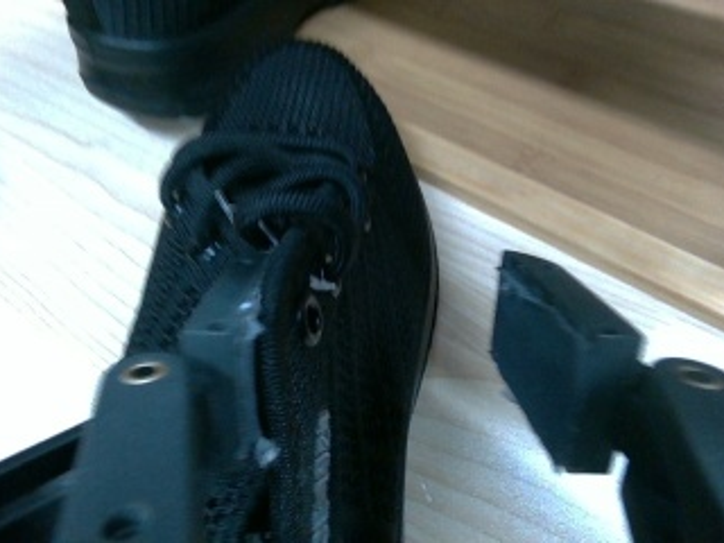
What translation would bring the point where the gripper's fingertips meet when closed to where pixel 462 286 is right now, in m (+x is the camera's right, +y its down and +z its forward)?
(0.036, 0.000, 0.093)

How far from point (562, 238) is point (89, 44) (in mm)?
219

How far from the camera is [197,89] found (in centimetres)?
22.6

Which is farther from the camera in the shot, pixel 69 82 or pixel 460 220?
pixel 69 82

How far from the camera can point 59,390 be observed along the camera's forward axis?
196mm

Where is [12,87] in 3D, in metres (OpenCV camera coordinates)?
(-0.204, -0.108, 0.279)

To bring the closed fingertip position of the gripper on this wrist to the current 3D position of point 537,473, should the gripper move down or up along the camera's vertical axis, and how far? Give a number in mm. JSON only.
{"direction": "down", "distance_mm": 64}

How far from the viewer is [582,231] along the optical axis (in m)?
0.206

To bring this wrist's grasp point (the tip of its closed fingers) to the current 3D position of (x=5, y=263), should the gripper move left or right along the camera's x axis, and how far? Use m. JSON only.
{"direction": "left", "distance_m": 0.174}

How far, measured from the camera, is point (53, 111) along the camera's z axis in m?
0.268

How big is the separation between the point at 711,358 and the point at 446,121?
15.0cm

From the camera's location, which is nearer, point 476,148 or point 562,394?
point 562,394

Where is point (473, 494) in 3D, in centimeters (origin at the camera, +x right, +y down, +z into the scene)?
(3.9, 7.7, 17.1)

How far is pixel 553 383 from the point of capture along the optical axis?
83mm

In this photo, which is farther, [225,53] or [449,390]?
[225,53]

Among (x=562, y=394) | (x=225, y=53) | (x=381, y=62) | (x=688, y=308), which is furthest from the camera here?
(x=381, y=62)

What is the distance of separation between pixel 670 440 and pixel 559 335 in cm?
2.2

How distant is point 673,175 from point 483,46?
0.116 meters

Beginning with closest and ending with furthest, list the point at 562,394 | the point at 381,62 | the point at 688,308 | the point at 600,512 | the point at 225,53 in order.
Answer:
the point at 562,394 → the point at 600,512 → the point at 688,308 → the point at 225,53 → the point at 381,62

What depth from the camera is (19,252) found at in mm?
228

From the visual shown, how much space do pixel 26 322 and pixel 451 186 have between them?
0.197 m

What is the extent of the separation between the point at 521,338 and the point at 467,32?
229 mm

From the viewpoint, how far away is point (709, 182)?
0.217 meters

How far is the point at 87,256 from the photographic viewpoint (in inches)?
8.83

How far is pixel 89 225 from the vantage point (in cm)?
23.2

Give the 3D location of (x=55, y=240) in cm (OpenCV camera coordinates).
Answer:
(-14.6, -1.5, 23.0)

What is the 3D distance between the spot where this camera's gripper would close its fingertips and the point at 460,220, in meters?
0.116
